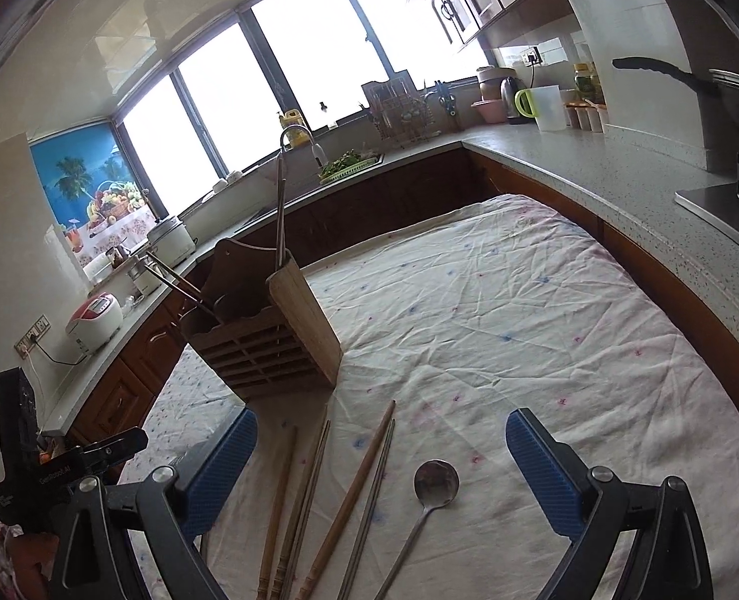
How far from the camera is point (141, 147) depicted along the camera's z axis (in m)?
1.763

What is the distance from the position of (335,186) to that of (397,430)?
117.4 centimetres

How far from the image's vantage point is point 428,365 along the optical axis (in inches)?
11.71

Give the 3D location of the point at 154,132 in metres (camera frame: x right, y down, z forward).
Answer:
(-1.677, -1.339, 1.711)

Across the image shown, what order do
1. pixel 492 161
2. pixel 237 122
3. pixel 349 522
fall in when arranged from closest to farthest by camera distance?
pixel 349 522 < pixel 492 161 < pixel 237 122

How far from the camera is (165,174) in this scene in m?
1.915

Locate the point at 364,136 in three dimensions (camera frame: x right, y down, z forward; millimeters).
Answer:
(-32, -928, 1578)

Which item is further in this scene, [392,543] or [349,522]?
[349,522]

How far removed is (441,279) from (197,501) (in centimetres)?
38.9

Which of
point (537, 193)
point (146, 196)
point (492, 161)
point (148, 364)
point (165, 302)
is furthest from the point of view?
point (146, 196)

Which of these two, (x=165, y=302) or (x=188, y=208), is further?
(x=188, y=208)

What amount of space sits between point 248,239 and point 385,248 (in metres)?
1.052

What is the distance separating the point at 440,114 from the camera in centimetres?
137.3

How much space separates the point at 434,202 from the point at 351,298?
943 mm

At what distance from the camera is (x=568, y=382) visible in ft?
0.682

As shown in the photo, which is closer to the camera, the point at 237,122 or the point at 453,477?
the point at 453,477

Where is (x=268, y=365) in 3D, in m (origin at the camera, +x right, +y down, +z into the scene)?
(-0.110, 0.070, 0.320)

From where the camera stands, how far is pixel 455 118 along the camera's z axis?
135.5 centimetres

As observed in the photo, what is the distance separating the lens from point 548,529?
12.9 centimetres

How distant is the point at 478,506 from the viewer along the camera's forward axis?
0.166 m

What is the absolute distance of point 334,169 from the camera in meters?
1.385

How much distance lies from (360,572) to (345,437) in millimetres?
129

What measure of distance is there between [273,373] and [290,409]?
0.045 meters
